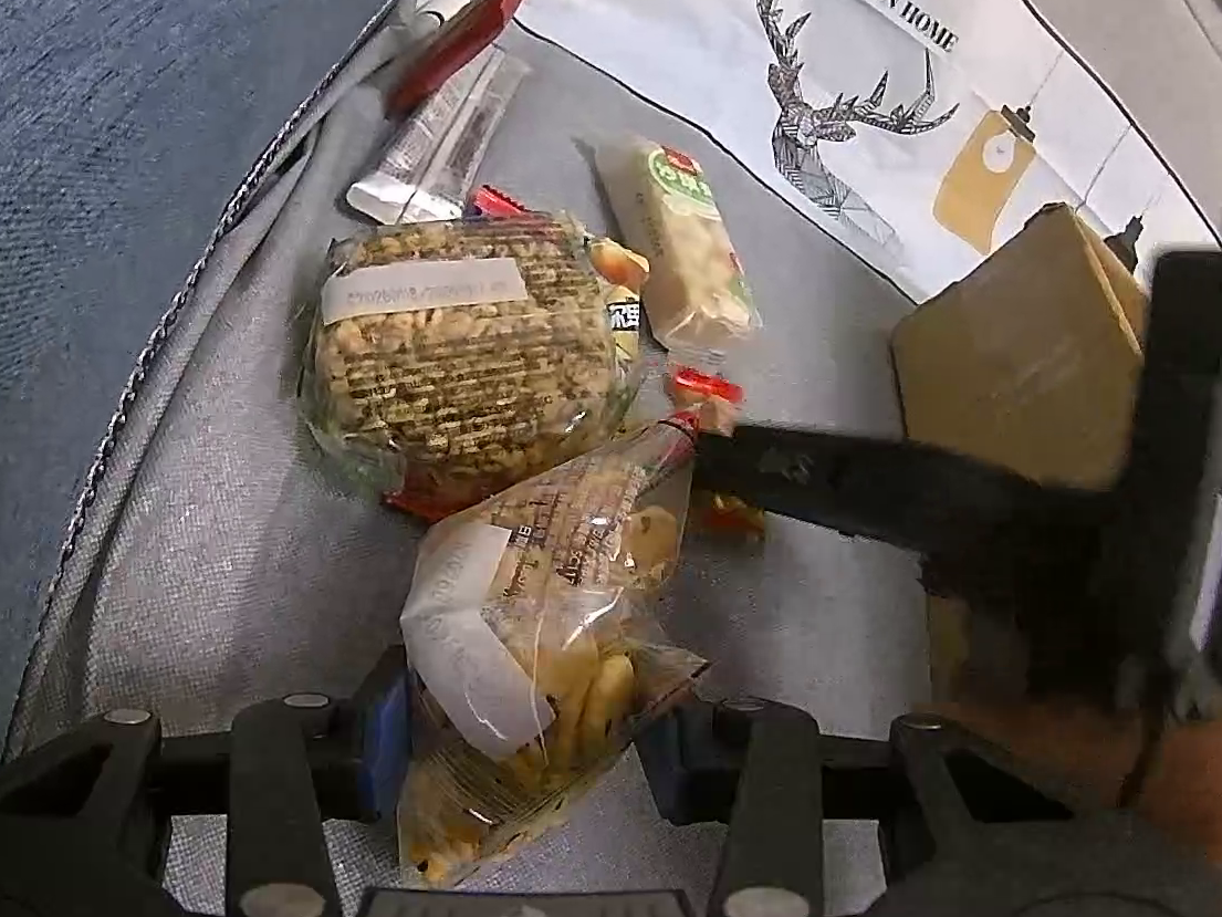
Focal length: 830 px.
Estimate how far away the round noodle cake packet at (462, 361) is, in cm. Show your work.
Actual span ≈ 8.1 cm
Edge pixels: (305, 399), (609, 327)
Span in pixels = √((609 - 305)² + (399 - 327)²) = 312 px
Distance from the camera = focal length · actual span / span in pixels = 830 · 8.1 / 312 = 21.5 cm
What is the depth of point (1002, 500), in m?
0.160
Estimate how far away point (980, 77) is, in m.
0.495
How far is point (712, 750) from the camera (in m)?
0.101
